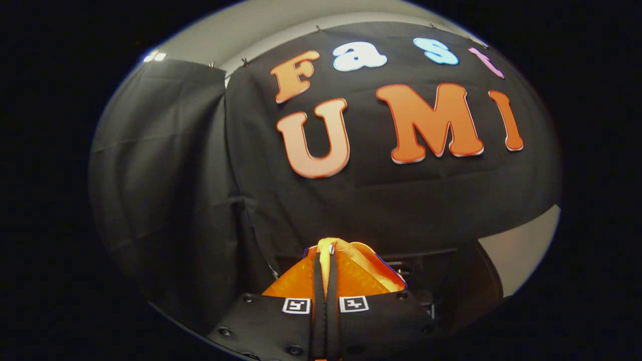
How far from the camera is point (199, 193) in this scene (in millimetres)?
596

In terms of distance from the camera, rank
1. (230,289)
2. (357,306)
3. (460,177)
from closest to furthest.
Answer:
1. (357,306)
2. (460,177)
3. (230,289)

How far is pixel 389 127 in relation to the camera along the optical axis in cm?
53.9

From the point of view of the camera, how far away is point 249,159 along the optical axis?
745mm

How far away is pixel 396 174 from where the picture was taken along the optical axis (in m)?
0.570

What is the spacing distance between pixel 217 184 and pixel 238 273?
529 millimetres

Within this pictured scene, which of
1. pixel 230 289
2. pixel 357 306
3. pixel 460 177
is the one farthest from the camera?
pixel 230 289

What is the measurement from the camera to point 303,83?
0.624 metres

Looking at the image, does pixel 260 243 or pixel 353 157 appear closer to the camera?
pixel 353 157

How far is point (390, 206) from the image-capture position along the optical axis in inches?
23.69

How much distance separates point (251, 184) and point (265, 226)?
0.812 feet

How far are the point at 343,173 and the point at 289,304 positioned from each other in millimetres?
611

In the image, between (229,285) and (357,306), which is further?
(229,285)

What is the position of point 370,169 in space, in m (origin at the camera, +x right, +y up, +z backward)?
(0.174, 0.076, -0.605)

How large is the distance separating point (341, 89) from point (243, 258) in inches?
40.16

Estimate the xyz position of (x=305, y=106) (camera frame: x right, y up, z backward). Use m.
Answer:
(-0.086, 0.414, -0.647)

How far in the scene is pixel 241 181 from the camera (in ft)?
2.439

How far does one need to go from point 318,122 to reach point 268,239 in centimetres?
68.8

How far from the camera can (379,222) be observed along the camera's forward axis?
0.632 metres

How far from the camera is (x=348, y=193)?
662 mm

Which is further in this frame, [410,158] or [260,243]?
[260,243]

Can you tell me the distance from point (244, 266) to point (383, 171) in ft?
2.766

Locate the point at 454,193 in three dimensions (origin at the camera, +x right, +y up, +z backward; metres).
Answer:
(0.494, -0.027, -0.488)
